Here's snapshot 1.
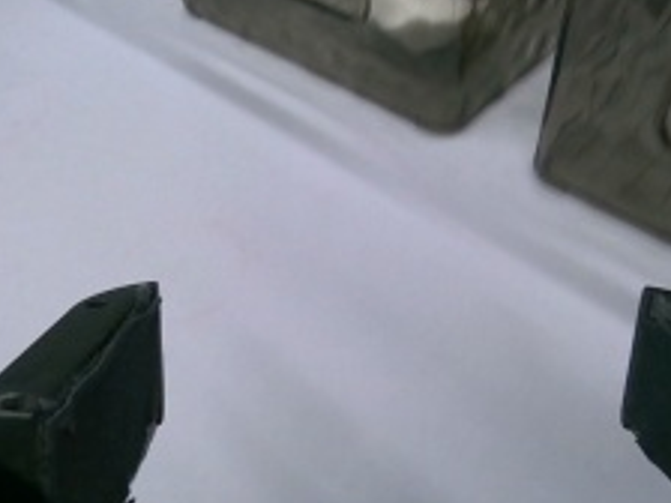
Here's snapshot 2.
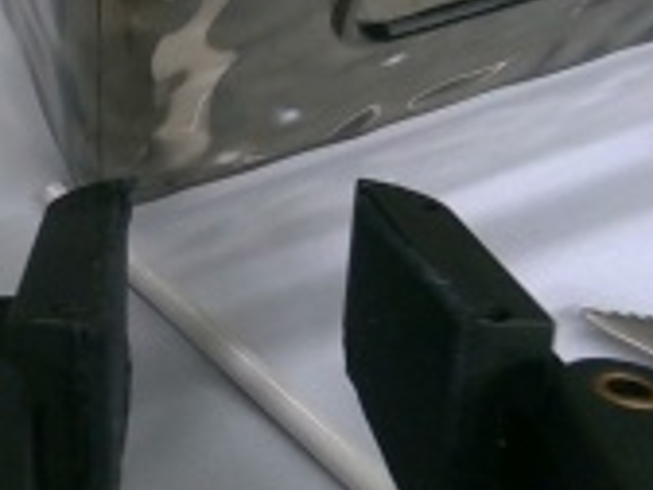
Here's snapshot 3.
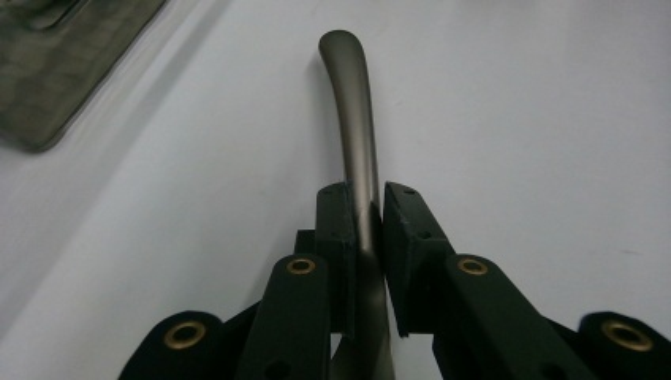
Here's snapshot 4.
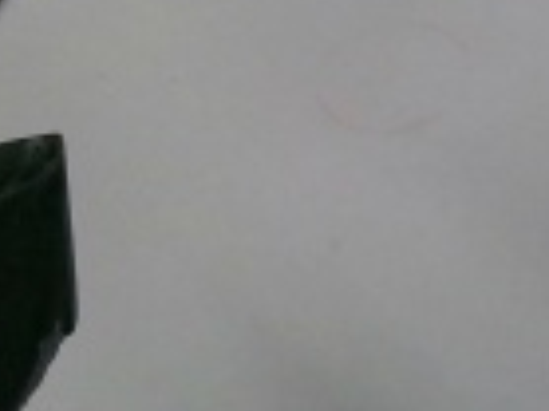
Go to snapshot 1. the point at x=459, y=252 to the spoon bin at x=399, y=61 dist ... 2.8 in
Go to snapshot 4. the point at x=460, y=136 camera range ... 7.7 in
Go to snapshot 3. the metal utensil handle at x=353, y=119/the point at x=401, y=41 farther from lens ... the point at x=401, y=41
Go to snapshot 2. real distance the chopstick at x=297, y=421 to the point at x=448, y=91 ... 2.4 in
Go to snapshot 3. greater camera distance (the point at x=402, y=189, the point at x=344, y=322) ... the point at x=402, y=189
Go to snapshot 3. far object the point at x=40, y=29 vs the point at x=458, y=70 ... the point at x=458, y=70
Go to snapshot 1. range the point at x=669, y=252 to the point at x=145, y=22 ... 9.1 in
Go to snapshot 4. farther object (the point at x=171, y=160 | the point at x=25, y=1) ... the point at x=25, y=1
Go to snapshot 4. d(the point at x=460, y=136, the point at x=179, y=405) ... 3.3 in
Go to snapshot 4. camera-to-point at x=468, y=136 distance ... 7.7 in
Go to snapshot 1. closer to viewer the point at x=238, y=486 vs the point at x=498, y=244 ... the point at x=238, y=486
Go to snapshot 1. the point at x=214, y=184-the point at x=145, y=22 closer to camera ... the point at x=214, y=184
